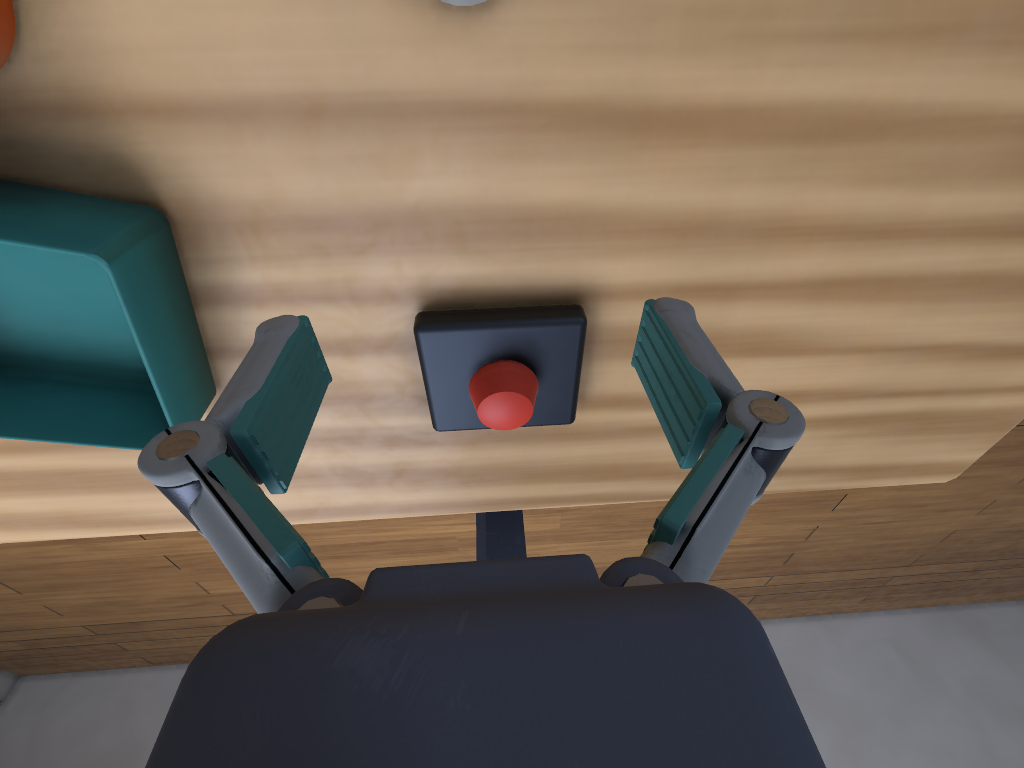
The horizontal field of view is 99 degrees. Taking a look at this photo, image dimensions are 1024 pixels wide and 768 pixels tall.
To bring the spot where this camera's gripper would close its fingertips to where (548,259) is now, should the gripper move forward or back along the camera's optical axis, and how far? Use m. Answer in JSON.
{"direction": "forward", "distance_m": 0.131}

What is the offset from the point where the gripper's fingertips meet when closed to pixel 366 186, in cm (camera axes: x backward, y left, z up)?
(-9.6, 6.7, 9.0)

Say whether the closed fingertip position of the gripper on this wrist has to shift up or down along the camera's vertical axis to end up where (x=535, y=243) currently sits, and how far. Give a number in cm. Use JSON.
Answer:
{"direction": "up", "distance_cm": 6.9}

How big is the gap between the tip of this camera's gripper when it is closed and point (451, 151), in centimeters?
13.7

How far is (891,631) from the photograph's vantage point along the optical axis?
109.49 inches

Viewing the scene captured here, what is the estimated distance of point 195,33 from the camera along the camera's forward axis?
7.30 inches

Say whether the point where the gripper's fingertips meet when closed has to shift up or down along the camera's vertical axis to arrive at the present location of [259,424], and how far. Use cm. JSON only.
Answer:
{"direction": "down", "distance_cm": 2.3}

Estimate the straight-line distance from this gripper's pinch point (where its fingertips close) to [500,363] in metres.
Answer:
0.15

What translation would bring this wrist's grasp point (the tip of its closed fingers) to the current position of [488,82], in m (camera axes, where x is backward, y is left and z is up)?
(-0.068, 0.002, 0.126)

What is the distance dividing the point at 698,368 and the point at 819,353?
0.30 meters

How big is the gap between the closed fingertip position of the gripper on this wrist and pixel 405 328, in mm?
171

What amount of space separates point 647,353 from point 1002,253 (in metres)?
0.33

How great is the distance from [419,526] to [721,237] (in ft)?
5.72

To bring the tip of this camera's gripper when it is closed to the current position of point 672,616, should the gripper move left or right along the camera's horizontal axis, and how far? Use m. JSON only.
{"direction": "right", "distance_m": 0.028}

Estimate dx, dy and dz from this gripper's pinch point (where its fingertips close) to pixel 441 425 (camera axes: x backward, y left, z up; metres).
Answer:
(-0.192, 0.043, -0.045)

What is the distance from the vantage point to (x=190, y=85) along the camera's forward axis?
0.647ft

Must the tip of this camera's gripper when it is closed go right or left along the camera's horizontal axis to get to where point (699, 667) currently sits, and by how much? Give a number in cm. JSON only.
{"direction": "right", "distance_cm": 3.0}

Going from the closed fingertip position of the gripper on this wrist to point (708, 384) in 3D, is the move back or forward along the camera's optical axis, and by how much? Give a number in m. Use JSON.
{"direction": "back", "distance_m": 0.034}

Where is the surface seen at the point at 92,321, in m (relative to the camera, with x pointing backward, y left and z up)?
(-0.271, 0.258, 0.038)

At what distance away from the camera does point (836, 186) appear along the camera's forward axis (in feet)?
0.81
